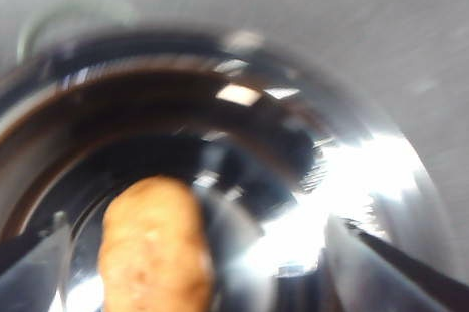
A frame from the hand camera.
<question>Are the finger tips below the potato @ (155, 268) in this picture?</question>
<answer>No</answer>
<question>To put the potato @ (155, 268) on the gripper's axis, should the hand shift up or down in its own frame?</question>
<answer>Down</answer>
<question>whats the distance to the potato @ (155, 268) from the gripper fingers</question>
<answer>About 0.097 meters</answer>
